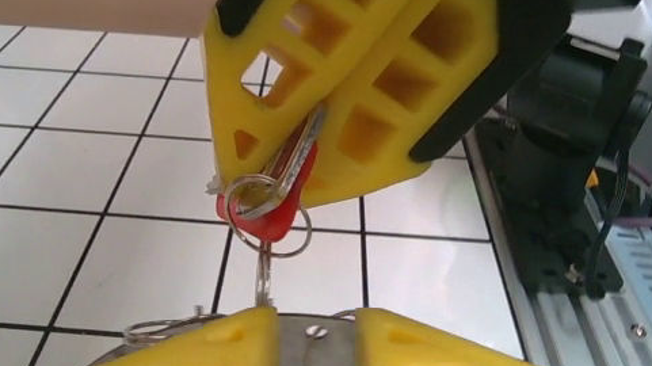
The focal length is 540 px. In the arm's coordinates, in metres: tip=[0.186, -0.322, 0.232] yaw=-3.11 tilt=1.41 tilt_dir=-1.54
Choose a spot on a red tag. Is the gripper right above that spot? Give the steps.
Red tag: pixel (278, 220)
Going straight down, the gripper lands at: (316, 344)
Offset right in the picture ≈ -0.008 m
Offset up in the picture ≈ 0.014 m
Picture right, in the arm's axes = (cos(yaw), sin(yaw)) = (cos(-3.11), sin(-3.11)) = (-1.000, -0.032)
Picture up, in the arm's axes = (-sin(yaw), cos(yaw)) = (0.032, -1.000)
Move = offset right × picture right + offset up × picture up = -0.008 × (-1.000, -0.032) + 0.014 × (0.032, -1.000) = (0.008, -0.014) m
Target = tip + move = (0.186, -0.322) + (0.008, -0.014) = (0.194, -0.336) m
Distance to move = √(0.008² + (-0.014)²) = 0.016 m
Lined up (within 0.02 m)? 0.016 < 0.02, so yes
